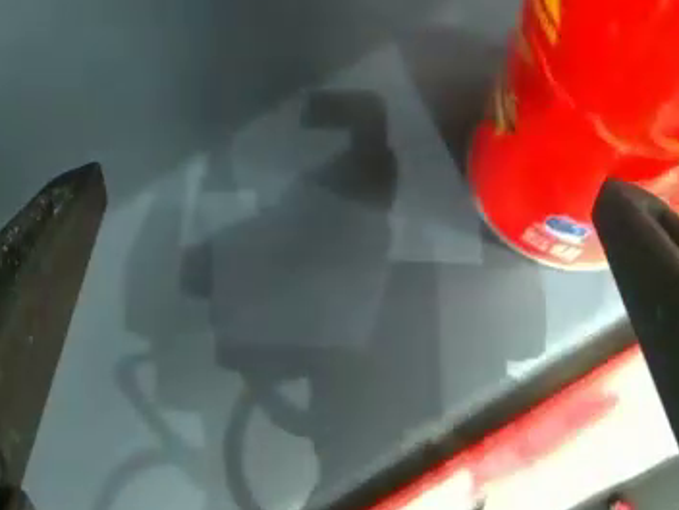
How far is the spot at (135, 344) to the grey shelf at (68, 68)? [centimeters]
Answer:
10.6
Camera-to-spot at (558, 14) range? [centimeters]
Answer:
12.3
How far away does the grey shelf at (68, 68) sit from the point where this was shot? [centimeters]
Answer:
22.4
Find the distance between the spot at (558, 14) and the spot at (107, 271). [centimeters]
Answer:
16.1
